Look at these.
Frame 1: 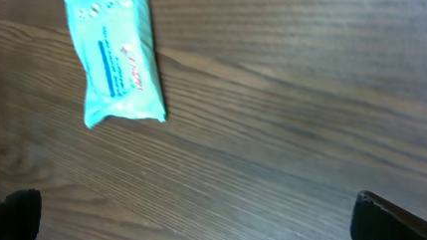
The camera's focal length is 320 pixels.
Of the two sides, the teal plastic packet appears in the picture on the left.
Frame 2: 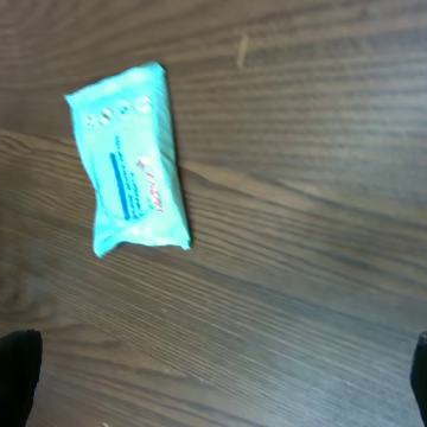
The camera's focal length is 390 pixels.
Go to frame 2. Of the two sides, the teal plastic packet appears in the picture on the left.
